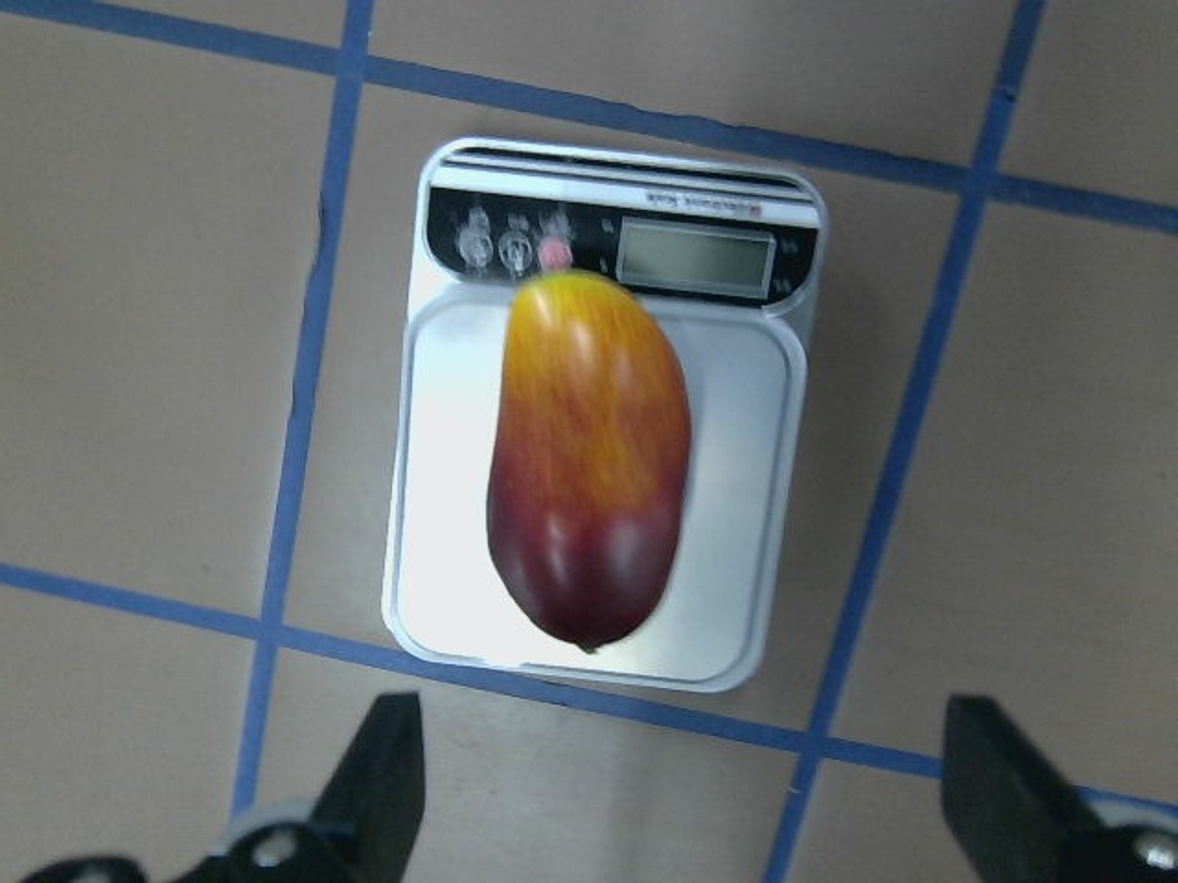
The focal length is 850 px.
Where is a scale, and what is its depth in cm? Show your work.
Pixel: (718, 243)
Edges: (572, 676), (629, 152)
Span in the image = √((629 - 572)² + (676 - 152)²) = 527 px
Real span ≈ 19.4 cm
Depth = focal length × real span / span in the image = 850 × 19.4 / 527 = 31.3 cm
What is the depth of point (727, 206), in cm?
30.4
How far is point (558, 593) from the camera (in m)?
0.244
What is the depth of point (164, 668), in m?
0.368
